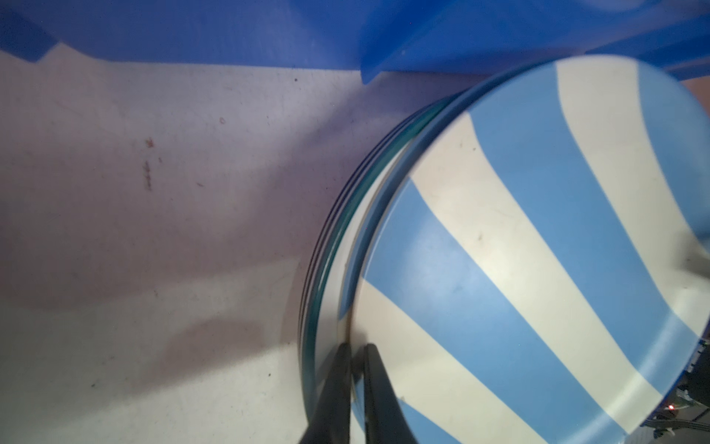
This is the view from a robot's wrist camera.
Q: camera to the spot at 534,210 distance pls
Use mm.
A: Approx. 106 mm.
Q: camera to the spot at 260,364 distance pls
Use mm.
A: Approx. 117 mm.
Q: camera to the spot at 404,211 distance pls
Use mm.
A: Approx. 89 mm.
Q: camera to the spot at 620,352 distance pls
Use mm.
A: Approx. 143 mm.
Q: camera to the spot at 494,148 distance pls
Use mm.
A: Approx. 91 mm.
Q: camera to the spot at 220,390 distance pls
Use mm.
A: Approx. 112 mm.
